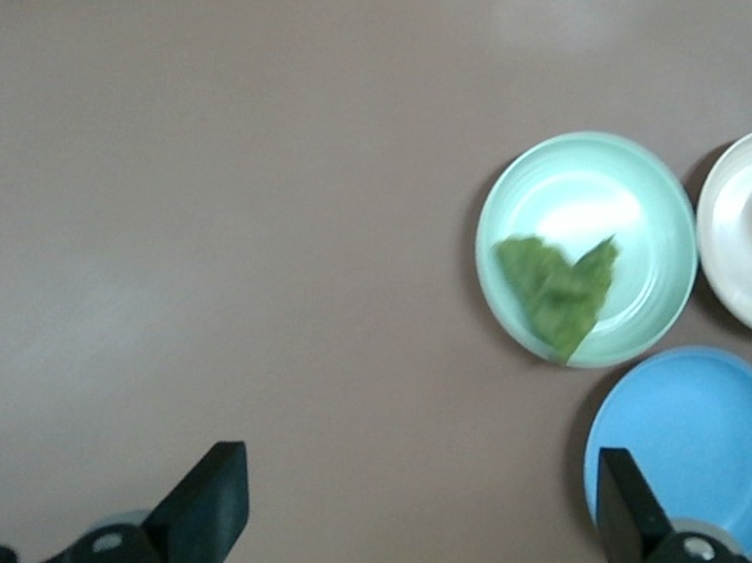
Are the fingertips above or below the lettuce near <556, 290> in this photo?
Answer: The fingertips appear below the lettuce near <556, 290> in the photo.
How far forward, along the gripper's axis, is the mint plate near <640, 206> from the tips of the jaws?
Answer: The mint plate near <640, 206>: 39.0 centimetres.
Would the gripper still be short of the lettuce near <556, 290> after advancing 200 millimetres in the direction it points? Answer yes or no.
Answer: Yes.
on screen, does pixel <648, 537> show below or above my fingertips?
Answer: Pixel <648, 537> appears below the fingertips in the image.
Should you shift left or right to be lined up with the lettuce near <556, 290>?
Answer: Right, that's it.
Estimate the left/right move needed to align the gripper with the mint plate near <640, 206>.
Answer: My estimate is 17.5 centimetres to the right.
